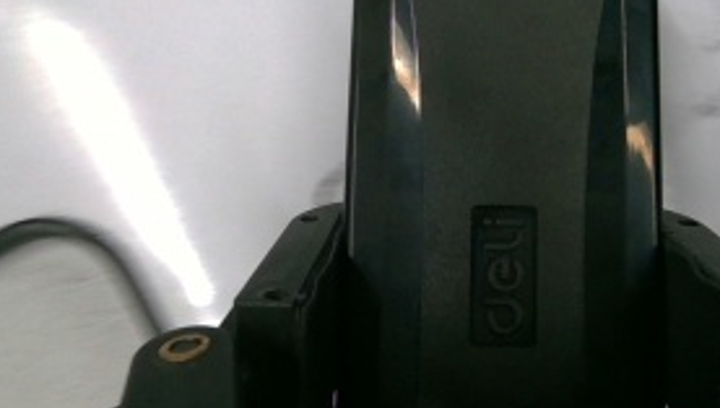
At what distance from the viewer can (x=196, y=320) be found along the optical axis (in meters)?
0.119

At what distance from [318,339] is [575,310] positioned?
0.033m

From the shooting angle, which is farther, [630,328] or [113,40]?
[113,40]

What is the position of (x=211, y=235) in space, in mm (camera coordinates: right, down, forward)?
(-30, 6, 121)

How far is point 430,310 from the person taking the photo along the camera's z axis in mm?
74

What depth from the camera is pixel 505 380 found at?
0.233 feet

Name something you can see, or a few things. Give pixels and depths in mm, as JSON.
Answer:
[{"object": "black eraser", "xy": [502, 214], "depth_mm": 74}]

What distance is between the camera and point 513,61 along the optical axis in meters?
0.076

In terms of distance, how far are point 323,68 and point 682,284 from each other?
83 millimetres

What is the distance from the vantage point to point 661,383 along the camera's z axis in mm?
70

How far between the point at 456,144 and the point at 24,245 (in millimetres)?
96

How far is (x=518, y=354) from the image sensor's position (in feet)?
0.233

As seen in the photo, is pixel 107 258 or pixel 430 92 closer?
pixel 430 92

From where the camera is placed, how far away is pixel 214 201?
0.121 metres

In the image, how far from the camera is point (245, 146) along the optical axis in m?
0.122

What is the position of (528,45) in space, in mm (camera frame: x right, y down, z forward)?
(24, -22, 76)
